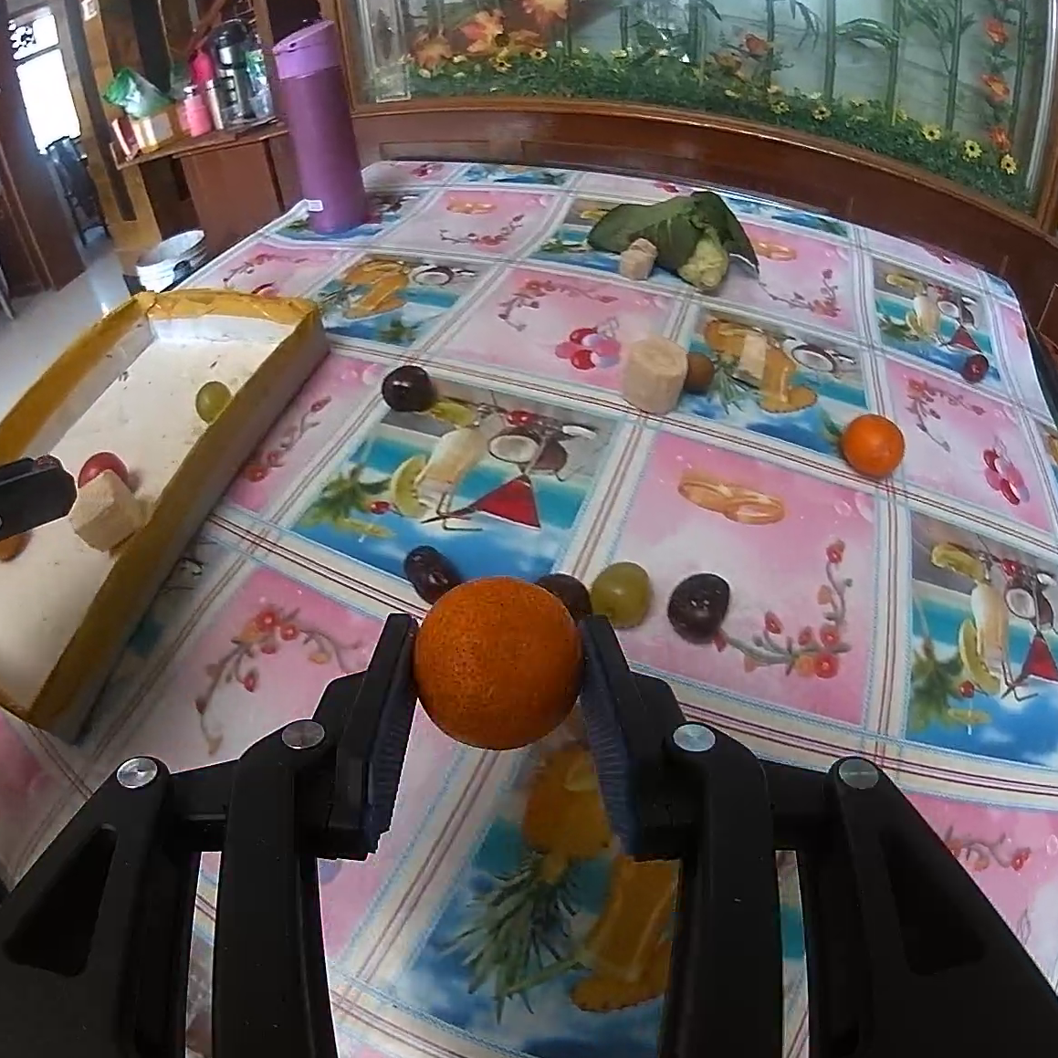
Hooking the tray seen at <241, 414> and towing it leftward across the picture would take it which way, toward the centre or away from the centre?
away from the centre

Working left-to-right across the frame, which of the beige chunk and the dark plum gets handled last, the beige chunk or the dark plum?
the beige chunk

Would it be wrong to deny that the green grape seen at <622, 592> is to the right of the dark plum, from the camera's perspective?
yes

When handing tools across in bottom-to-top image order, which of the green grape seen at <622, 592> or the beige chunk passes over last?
the beige chunk

